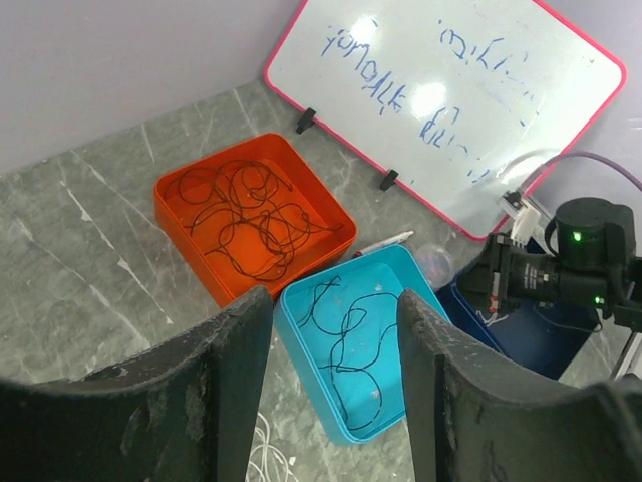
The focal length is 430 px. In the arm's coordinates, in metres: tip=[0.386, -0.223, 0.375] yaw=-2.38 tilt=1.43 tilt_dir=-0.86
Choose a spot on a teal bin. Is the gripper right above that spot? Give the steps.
Teal bin: at (335, 308)
Spot straight below the gripper: (227, 429)
Offset right in the image ≈ 0.110 m
Offset up in the image ≈ 0.149 m
Image right, in the arm's axes = (cos(yaw), sin(yaw)) = (cos(-2.38), sin(-2.38)) = (-0.724, -0.690)
Image up, in the arm's axes = (-sin(yaw), cos(yaw)) = (0.690, -0.724)
Move = offset right × image right + offset up × image up = 0.110 × (-0.724, -0.690) + 0.149 × (0.690, -0.724) = (0.023, -0.184) m
Target = tip + move = (0.386, -0.223) + (0.023, -0.184) = (0.409, -0.407) m
Length of the move = √(0.023² + (-0.184)²) = 0.185 m
Lined up (within 0.02 m)? 0.185 ≥ 0.02, so no
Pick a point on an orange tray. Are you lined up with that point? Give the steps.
Orange tray: at (259, 226)
Spot straight below the gripper: (227, 429)
Offset right in the image ≈ 0.002 m
Offset up in the image ≈ 0.244 m
Image right, in the arm's axes = (cos(yaw), sin(yaw)) = (cos(-2.38), sin(-2.38)) = (-0.724, -0.690)
Image up, in the arm's axes = (-sin(yaw), cos(yaw)) = (0.690, -0.724)
Move = offset right × image right + offset up × image up = 0.002 × (-0.724, -0.690) + 0.244 × (0.690, -0.724) = (0.167, -0.178) m
Target = tip + move = (0.386, -0.223) + (0.167, -0.178) = (0.553, -0.401) m
Length of the move = √(0.167² + (-0.178)²) = 0.244 m
Lined up (within 0.02 m)? 0.244 ≥ 0.02, so no
